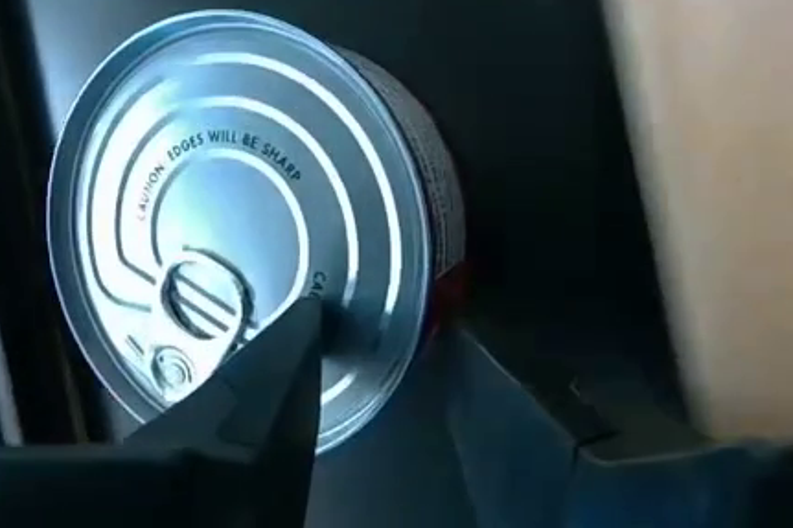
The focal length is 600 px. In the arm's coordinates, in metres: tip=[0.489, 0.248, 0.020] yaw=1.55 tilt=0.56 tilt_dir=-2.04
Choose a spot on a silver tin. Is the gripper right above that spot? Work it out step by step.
Silver tin: pixel (230, 219)
Where the gripper would land: (388, 327)
Error right in the image ≈ -0.027 m
Error up in the image ≈ 0.019 m
Image right, in the arm's axes = (cos(yaw), sin(yaw)) = (cos(1.55), sin(1.55)) = (0.021, 1.000)
Image up, in the arm's axes = (-sin(yaw), cos(yaw)) = (-1.000, 0.021)
Move = error right × image right + error up × image up = -0.027 × (0.021, 1.000) + 0.019 × (-1.000, 0.021) = (-0.020, -0.027) m
Goal = tip + move = (0.489, 0.248) + (-0.020, -0.027) = (0.469, 0.221) m
Distance to move = √((-0.020)² + (-0.027)²) = 0.034 m
Lined up (within 0.02 m)? 0.034 ≥ 0.02, so no
